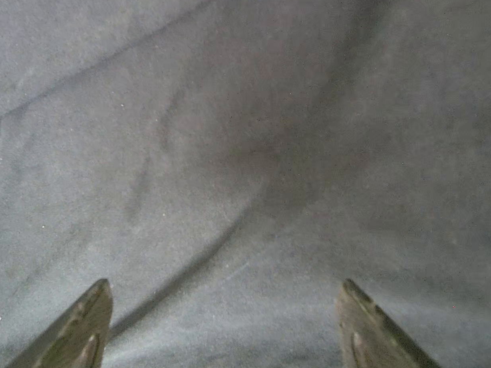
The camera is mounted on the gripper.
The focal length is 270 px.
1. Camera distance of the cloth at (225, 112)?
(A) 280 mm
(B) 134 mm
(B) 134 mm
2. Determine the vertical component, in the gripper camera image, of the cloth at (225, 112)'s offset from the gripper's pointing line.
(A) up: 42 mm
(B) down: 42 mm
(A) up: 42 mm
